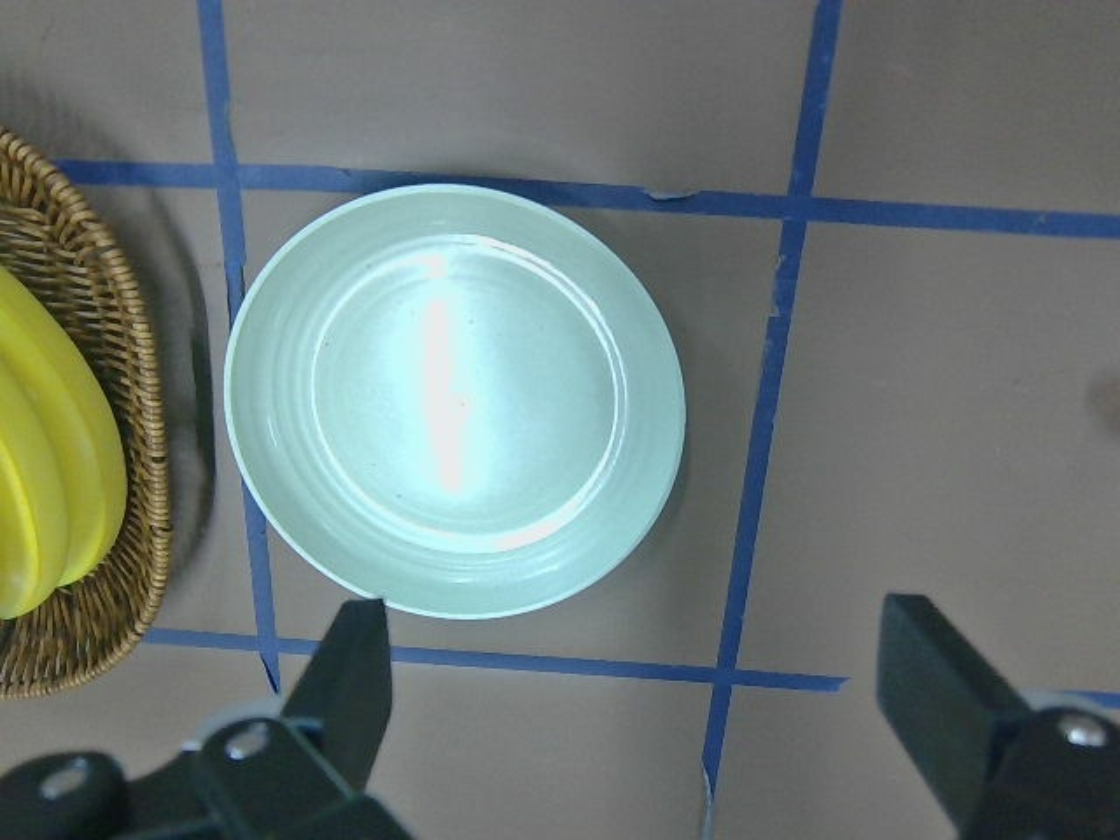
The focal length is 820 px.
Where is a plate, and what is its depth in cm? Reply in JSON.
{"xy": [457, 389], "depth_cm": 36.5}
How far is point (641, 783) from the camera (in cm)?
45.1
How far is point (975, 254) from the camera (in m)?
0.341
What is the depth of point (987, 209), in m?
0.335
